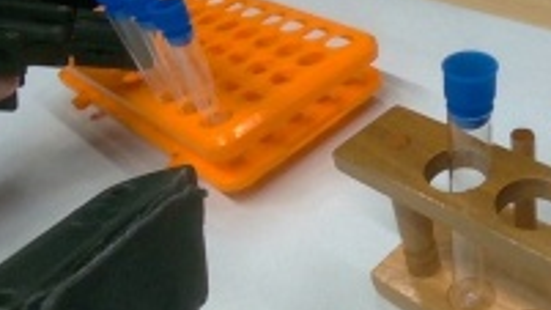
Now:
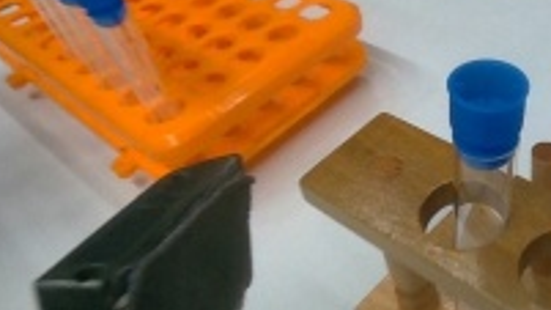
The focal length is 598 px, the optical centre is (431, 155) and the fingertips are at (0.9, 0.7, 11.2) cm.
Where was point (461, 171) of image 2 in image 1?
[453, 142]
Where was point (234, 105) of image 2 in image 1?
[270, 116]
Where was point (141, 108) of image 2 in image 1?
[197, 115]
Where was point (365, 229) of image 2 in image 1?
[384, 184]
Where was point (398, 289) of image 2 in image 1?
[407, 251]
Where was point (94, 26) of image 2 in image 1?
[168, 45]
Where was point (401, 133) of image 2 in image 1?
[409, 118]
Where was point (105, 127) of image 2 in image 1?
[159, 137]
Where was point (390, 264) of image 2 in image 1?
[402, 228]
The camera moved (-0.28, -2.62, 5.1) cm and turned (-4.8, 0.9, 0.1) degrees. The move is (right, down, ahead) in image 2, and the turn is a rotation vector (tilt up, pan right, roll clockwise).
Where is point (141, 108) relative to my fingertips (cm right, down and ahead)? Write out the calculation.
Same point in image 1: (197, 115)
Lens distortion: small
With the camera's turn undone = (197, 115) rotated by (4.8, -0.9, -0.1) degrees = (184, 64)
Parallax in y = 64 - 108 = -44 px
Pixels from centre = 64 - 155 = -91 px
Depth = (focal length * move down - pixels from centre * move ahead) / parallax = (598 * (-2.62) - (-91) * 5.1) / (-44) = (-1566.76 - (-464.1)) / (-44) = -1102.66 / (-44) = 25.1 cm
Right of the camera = (x - centre x) * depth / focal length = (141 - 431) * 25.1 / 598 = -12.2 cm
Down from the camera = (y - centre y) * depth / focal length = (108 - 155) * 25.1 / 598 = -2.0 cm
Offset = (right, down, depth) - fingertips = (-12.2, -2.0, 25.1) - (0.9, 0.7, 11.2) = (-13.1, -2.7, 13.9) cm
Between the fingers? no
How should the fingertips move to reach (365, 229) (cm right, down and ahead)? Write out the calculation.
Same point in image 1: (384, 184)
Lens distortion: small
With the camera's turn undone = (384, 184) rotated by (4.8, -0.9, -0.1) degrees = (375, 134)
Parallax in y = 134 - 229 = -95 px
Pixels from centre = 134 - 155 = -21 px
Depth = (focal length * move down - pixels from centre * move ahead) / parallax = (598 * (-2.62) - (-21) * 5.1) / (-95) = (-1566.76 - (-107.1)) / (-95) = -1459.66 / (-95) = 15.4 cm
Right of the camera = (x - centre x) * depth / focal length = (365 - 431) * 15.4 / 598 = -1.7 cm
Down from the camera = (y - centre y) * depth / focal length = (229 - 155) * 15.4 / 598 = 1.9 cm
Offset = (right, down, depth) - fingertips = (-1.7, 1.9, 15.4) - (0.9, 0.7, 11.2) = (-2.6, 1.2, 4.2) cm
Between the fingers? no
